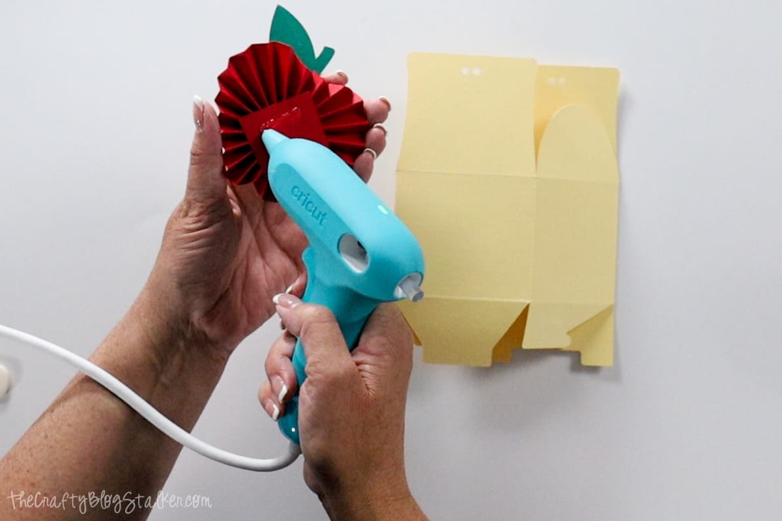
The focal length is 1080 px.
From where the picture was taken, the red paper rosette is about 633 millimeters away.
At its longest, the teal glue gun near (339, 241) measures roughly 161 millimeters.
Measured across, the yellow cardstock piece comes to 141 millimeters.
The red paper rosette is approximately 87 millimeters in width.
